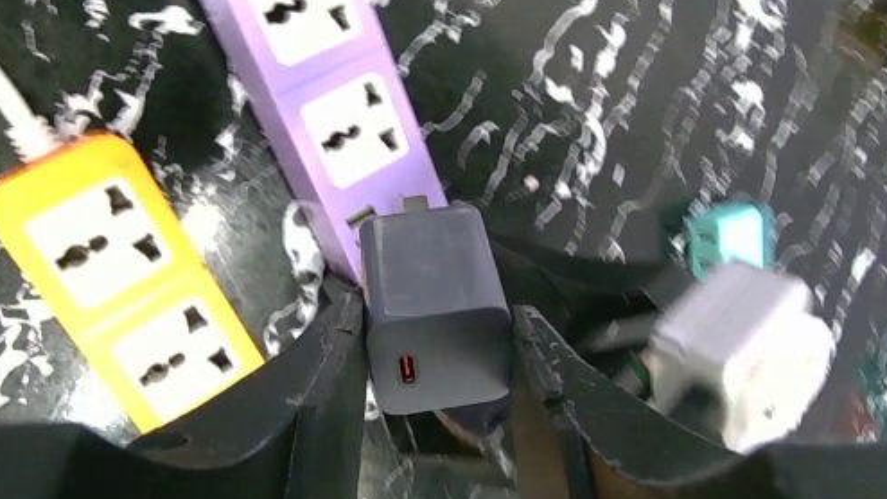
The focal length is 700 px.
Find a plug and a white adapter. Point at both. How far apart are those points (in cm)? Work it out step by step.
Plug: pixel (431, 275), depth ≈ 13.9 cm
White adapter: pixel (737, 347), depth ≈ 16.9 cm
Difference across the image ≈ 7.6 cm
Depth difference = 16.9 − 13.9 = 3.0 cm
Total distance = √(difference across the image² + depth difference²) = √(7.6² + 3.0²) = 8.2 cm
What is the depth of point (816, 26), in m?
0.453
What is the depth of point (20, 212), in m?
0.216
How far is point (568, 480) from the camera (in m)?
0.077
